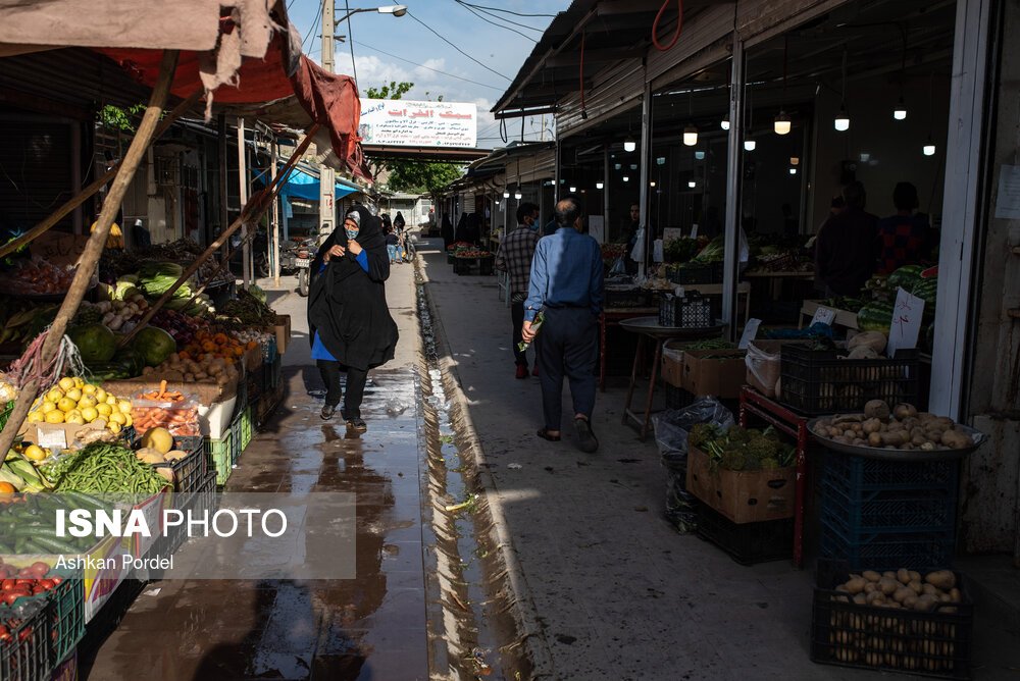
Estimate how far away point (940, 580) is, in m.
3.725
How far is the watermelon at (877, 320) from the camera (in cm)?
577.3
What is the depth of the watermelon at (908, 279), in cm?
622.3
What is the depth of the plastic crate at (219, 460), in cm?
570.3
